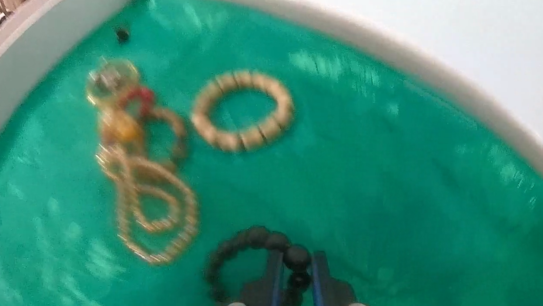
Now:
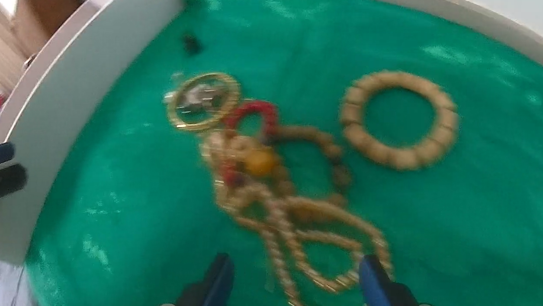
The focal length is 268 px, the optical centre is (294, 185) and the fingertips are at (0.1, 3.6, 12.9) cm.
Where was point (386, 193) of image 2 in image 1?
[207, 166]
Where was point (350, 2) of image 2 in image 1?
[247, 14]
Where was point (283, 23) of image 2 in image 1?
[190, 26]
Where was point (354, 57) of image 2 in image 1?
[228, 59]
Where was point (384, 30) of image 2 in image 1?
[263, 40]
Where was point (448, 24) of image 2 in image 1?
[323, 39]
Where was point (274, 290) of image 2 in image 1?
[116, 226]
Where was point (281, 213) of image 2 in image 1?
[130, 170]
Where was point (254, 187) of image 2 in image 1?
[119, 150]
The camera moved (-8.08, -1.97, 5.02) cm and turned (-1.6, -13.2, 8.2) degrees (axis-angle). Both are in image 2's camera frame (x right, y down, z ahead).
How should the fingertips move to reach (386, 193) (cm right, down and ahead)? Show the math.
In image 1: (207, 166)
Lens distortion: too large to triangulate
Depth by eye ≈ 16.3 cm
Right of the camera ≈ 5.8 cm
Down from the camera ≈ 0.5 cm
Offset = (right, down, depth) − fingertips = (5.8, 0.5, 16.3) − (0.1, 3.6, 12.9) = (5.7, -3.1, 3.4) cm
If I closed now, would that point be between the fingertips? no
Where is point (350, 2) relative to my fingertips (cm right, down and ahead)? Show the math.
In image 1: (247, 14)
Lens distortion: too large to triangulate
Depth by eye ≈ 22.0 cm
Right of the camera ≈ 5.6 cm
Down from the camera ≈ -18.6 cm
Offset = (right, down, depth) − fingertips = (5.6, -18.6, 22.0) − (0.1, 3.6, 12.9) = (5.5, -22.2, 9.1) cm
If I closed now, would that point be between the fingertips? no
